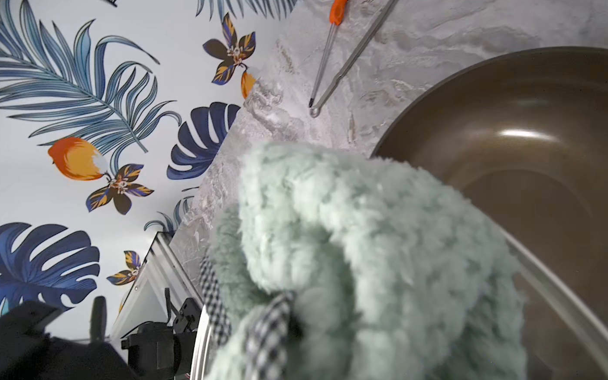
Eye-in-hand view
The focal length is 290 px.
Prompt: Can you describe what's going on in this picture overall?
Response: A fluffy, pale green cloth with black-and-white checked trim is close to the camera, in front of a large brown bowl or pan. Behind it are a marbled grey surface with two thin tools, one with an orange handle, and a white backdrop printed with blue leaves, flowers and orange fruit. Dark mechanical parts show at the lower left.

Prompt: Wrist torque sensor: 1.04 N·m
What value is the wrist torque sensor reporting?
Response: The wrist torque sensor is reporting 1.04 N·m.

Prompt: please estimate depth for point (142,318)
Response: 68.1 centimetres

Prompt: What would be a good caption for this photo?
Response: A fluffy mint-green cloth beside a brown bowl or pan on a marbled surface.

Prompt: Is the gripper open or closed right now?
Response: Can't tell from this view

